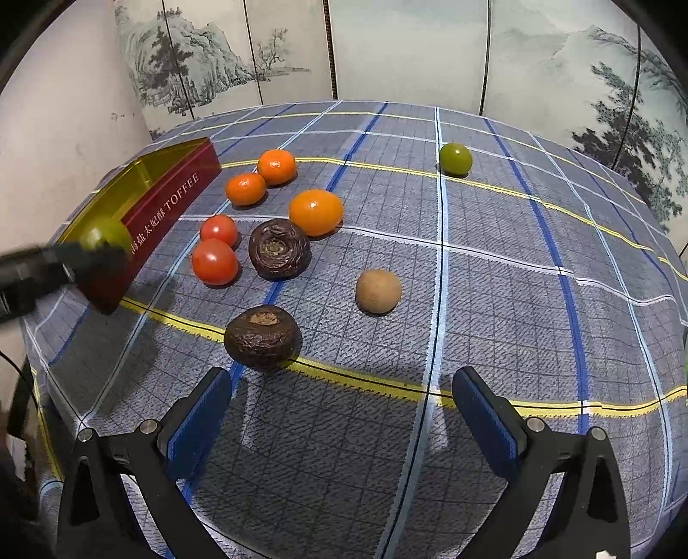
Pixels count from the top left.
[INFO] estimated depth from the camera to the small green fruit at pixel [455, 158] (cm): 22.6
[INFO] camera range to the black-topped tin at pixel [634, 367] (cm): no black-topped tin in view
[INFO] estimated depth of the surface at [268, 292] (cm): 16.9
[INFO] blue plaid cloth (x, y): [495, 280]
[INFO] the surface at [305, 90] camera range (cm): 79.6
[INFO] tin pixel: [172, 202]
